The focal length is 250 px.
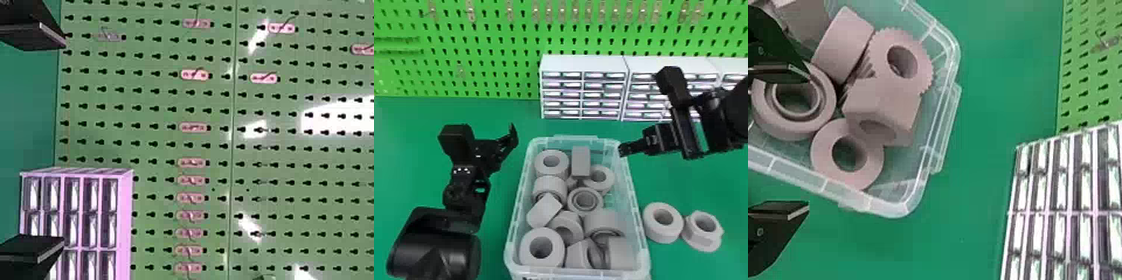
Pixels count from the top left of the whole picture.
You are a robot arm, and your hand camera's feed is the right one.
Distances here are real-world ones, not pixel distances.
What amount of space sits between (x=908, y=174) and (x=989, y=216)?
0.290 m

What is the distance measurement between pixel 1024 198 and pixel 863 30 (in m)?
0.442

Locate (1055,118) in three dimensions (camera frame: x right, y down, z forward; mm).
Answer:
(355, -64, 767)

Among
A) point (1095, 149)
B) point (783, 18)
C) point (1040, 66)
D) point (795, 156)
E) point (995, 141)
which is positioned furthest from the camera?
point (1040, 66)

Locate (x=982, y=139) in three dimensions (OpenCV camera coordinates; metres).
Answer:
(0.104, -0.001, 0.570)

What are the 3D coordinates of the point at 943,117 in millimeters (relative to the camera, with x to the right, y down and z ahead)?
(11, -30, 335)

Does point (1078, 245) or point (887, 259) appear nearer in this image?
point (887, 259)

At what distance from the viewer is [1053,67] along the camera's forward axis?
829mm

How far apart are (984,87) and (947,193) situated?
0.918 ft

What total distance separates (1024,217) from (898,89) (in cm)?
38.2

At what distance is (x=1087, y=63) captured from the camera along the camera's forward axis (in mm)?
770

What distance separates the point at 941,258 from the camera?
44.1 cm

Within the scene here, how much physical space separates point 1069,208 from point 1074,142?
131mm

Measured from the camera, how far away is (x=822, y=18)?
0.308m

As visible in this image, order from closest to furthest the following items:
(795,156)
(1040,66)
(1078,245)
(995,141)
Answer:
(795,156) < (1078,245) < (995,141) < (1040,66)

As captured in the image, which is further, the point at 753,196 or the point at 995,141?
the point at 995,141

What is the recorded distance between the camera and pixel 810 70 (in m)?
0.323

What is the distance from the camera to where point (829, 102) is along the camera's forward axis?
33.0 centimetres

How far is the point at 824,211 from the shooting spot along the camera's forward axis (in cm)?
34.9

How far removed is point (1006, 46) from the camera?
0.711 meters

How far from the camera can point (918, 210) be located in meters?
0.438

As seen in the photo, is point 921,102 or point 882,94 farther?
point 921,102

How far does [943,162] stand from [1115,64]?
0.558 m
